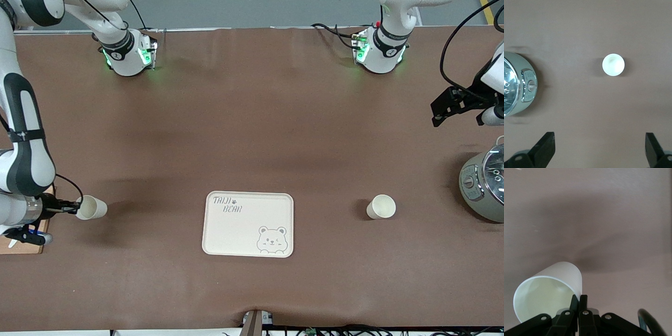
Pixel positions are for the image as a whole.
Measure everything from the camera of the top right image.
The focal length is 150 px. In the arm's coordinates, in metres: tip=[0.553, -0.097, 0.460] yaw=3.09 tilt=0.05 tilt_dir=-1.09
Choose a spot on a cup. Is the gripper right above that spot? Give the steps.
Cup: pixel (613, 64)
Where the gripper would land: (610, 92)
Error right in the picture: about 0.015 m
Error up in the picture: about 0.111 m
Picture right, in the arm's axes = (cos(yaw), sin(yaw)) = (cos(3.09), sin(3.09)) = (-0.999, 0.052)
Picture up, in the arm's axes = (-sin(yaw), cos(yaw)) = (-0.052, -0.999)
Move = error right * picture right + error up * picture up = 0.015 * (-0.999, 0.052) + 0.111 * (-0.052, -0.999) = (-0.021, -0.110) m
Goal = tip + move = (0.553, -0.097) + (-0.021, -0.110) = (0.532, -0.207) m
Distance to move = sqrt((-0.021)^2 + (-0.110)^2) = 0.112 m
Lined up (within 0.02 m)? 0.112 >= 0.02, so no
